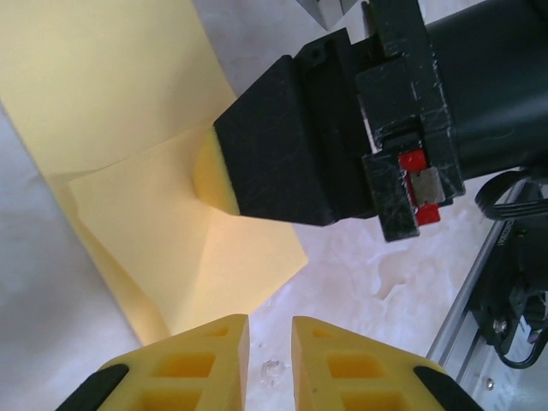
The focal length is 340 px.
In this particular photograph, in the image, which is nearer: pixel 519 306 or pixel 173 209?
pixel 173 209

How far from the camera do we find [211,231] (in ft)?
0.531

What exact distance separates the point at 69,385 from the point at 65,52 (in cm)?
12.8

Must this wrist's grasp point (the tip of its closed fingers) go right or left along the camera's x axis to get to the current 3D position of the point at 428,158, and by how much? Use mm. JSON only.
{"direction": "right", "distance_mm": 39}

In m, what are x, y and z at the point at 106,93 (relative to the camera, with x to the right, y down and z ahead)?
(-0.067, -0.048, 0.139)

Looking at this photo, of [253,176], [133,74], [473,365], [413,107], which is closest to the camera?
[413,107]

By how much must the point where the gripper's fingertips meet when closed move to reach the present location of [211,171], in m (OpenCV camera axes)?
(-0.022, -0.048, 0.036)

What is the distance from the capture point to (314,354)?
2.68 inches

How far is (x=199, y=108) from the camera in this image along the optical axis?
0.534ft

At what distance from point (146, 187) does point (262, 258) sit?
68 millimetres

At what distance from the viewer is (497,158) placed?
0.315ft

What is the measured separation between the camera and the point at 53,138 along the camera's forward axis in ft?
0.418

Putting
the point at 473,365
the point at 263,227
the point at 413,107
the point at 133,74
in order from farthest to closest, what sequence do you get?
the point at 473,365 > the point at 263,227 > the point at 133,74 > the point at 413,107

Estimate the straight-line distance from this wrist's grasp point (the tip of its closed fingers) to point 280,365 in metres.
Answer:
0.097

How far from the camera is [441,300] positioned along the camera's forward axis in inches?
10.57

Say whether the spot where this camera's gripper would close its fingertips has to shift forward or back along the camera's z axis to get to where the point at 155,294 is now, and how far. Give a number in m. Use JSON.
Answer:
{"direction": "forward", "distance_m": 0.051}

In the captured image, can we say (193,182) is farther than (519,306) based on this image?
No

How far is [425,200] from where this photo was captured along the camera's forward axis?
8.5 cm

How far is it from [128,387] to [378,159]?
72mm

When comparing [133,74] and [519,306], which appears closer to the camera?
[133,74]

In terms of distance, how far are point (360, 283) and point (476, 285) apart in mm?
156

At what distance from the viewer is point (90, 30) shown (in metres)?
0.138

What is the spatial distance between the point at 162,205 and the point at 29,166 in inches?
2.00

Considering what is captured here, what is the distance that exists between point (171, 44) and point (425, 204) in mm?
135

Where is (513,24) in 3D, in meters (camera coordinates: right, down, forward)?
(0.061, -0.046, 0.084)

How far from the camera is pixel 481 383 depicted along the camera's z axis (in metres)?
0.291

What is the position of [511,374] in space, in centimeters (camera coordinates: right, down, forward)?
(23.6, 16.1, 32.3)
